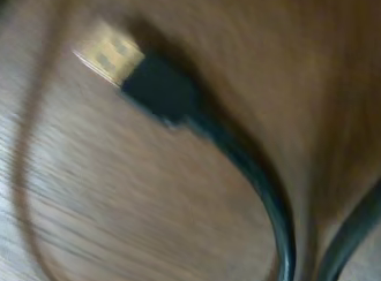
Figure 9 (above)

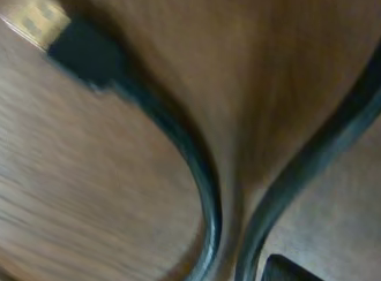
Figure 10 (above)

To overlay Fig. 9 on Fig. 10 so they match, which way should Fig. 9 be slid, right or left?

left

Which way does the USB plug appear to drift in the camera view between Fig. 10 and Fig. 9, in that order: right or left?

right

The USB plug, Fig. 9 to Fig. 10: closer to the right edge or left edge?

left edge

